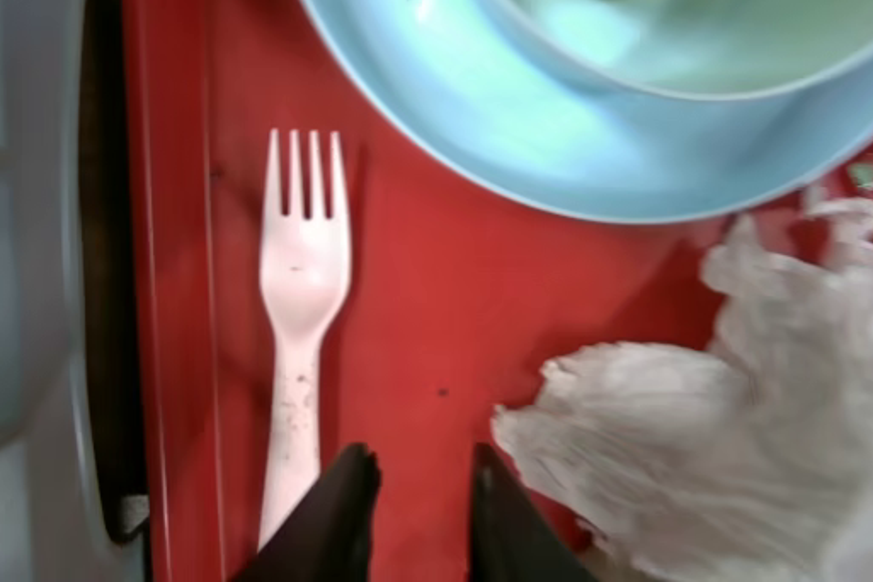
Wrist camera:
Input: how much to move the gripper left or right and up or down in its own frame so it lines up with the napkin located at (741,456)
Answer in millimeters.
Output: 79 mm right; 26 mm down.
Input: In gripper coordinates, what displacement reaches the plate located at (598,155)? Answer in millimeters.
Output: 49 mm right; 35 mm up; 81 mm forward.
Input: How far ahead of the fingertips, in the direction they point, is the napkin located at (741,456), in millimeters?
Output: 30 mm.
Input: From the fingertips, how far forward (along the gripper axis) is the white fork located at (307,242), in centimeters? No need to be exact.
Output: 7 cm.
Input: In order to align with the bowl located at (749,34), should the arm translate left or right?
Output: Right.
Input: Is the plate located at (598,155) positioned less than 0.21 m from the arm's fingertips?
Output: Yep.
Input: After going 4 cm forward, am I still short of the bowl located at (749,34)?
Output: Yep.
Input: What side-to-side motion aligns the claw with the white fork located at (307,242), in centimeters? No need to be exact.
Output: 3 cm left.
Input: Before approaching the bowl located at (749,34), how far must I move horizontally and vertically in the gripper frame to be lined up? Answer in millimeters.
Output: 81 mm right; 67 mm up.
